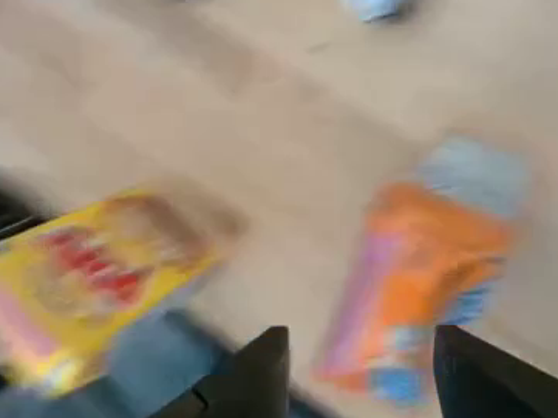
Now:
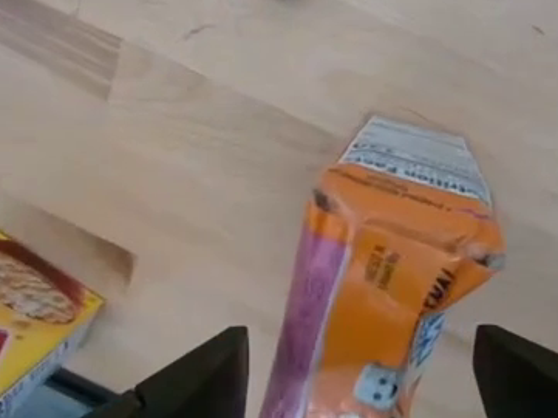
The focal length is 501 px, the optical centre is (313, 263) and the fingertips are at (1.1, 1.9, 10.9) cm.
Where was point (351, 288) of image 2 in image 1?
[392, 269]
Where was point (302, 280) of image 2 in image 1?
[359, 259]
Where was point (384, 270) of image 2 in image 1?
[418, 259]
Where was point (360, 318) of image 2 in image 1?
[396, 291]
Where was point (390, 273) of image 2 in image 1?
[422, 262]
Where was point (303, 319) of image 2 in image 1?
[356, 286]
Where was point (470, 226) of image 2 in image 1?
[492, 236]
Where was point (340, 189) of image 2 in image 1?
[399, 199]
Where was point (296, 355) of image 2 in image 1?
[351, 309]
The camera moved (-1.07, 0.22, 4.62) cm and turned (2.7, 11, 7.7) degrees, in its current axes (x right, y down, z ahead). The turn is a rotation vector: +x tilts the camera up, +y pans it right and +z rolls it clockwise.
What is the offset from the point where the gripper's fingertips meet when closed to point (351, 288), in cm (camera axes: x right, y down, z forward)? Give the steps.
In image 1: (392, 269)
Lens distortion: small
Corrected for the turn = (392, 269) rotated by (-2.7, -11, -7.7) degrees = (297, 288)
Disparity in x = 297 - 351 = -54 px
Pixels from centre = 297 - 313 = -16 px
Depth = (focal length * move right - pixels from centre * move ahead) / disparity = (501 * (-1.07) - (-16) * 4.62) / (-54) = (-536.07 - (-73.92)) / (-54) = -462.15 / (-54) = 8.6 cm
Right of the camera = (x - centre x) * depth / focal length = (351 - 313) * 8.6 / 501 = 0.7 cm
Down from the camera = (y - centre y) * depth / focal length = (288 - 263) * 8.6 / 501 = 0.4 cm
Offset = (right, down, depth) - fingertips = (0.7, 0.4, 8.6) - (1.1, 1.9, 10.9) = (-0.4, -1.5, -2.3) cm
If I closed now, would that point be between the fingertips? no
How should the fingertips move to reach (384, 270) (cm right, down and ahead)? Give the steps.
In image 1: (418, 259)
Lens distortion: small
Corrected for the turn = (418, 259) rotated by (-2.7, -11, -7.7) degrees = (321, 275)
Disparity in x = 321 - 384 = -63 px
Pixels from centre = 321 - 313 = 8 px
Depth = (focal length * move right - pixels from centre * move ahead) / disparity = (501 * (-1.07) - 8 * 4.62) / (-63) = (-536.07 - 36.96) / (-63) = -573.03 / (-63) = 9.1 cm
Right of the camera = (x - centre x) * depth / focal length = (384 - 313) * 9.1 / 501 = 1.3 cm
Down from the camera = (y - centre y) * depth / focal length = (270 - 263) * 9.1 / 501 = 0.1 cm
Offset = (right, down, depth) - fingertips = (1.3, 0.1, 9.1) - (1.1, 1.9, 10.9) = (0.2, -1.8, -1.8) cm
If I closed now, would that point be between the fingertips? no
